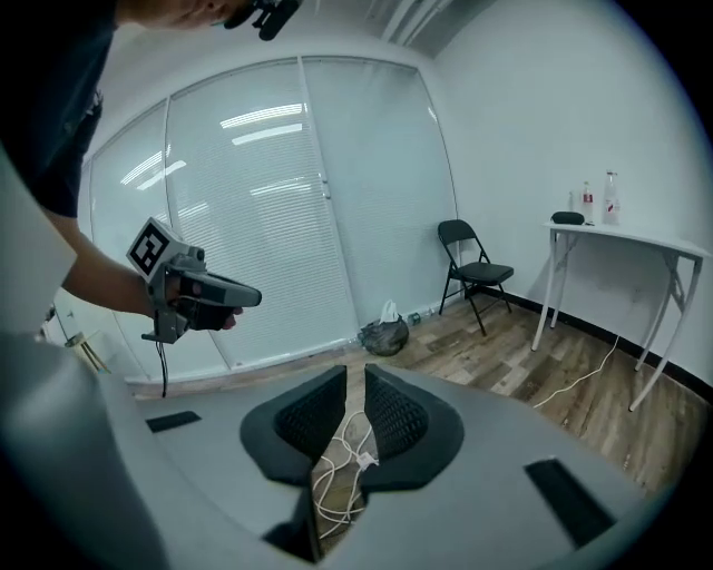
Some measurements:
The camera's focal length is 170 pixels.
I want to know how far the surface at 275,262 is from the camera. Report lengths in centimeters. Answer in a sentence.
The distance between the lens and the surface at 275,262 is 108.4 cm.
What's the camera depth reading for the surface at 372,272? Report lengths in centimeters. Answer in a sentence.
In camera coordinates, the surface at 372,272 has a depth of 127.6 cm.
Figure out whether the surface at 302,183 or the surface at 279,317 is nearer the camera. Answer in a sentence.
Measured from the camera, the closer of the surface at 279,317 and the surface at 302,183 is the surface at 302,183.
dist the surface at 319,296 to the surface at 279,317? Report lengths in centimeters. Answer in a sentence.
The distance from the surface at 319,296 to the surface at 279,317 is 33.9 cm.
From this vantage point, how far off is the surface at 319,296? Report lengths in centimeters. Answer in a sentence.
From the viewpoint of this photo, the surface at 319,296 is 121.2 cm away.
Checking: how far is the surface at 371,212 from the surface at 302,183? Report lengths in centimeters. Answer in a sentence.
The direct distance between the surface at 371,212 and the surface at 302,183 works out to 51.9 cm.
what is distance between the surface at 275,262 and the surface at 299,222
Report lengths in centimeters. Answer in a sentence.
The distance separating the surface at 275,262 and the surface at 299,222 is roughly 31.4 cm.
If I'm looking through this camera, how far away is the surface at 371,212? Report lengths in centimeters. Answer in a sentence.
The image puts the surface at 371,212 at a depth of 116.7 cm.
